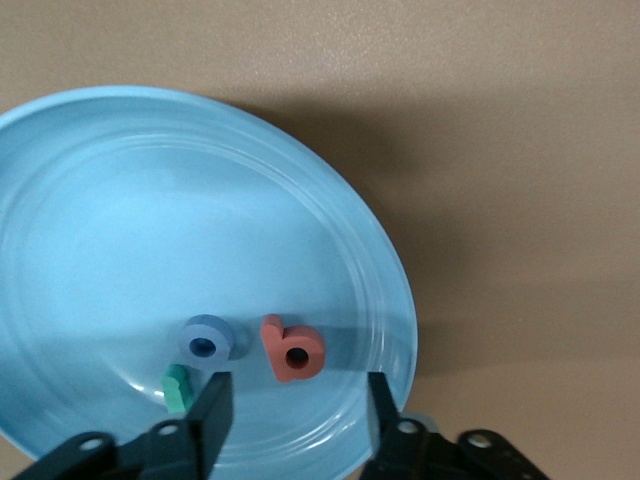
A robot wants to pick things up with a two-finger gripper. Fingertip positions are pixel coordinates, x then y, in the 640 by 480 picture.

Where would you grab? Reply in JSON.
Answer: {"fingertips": [[145, 380], [208, 393]]}

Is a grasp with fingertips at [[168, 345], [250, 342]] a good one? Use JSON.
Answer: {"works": true}

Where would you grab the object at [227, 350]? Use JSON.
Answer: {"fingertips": [[193, 298], [220, 379]]}

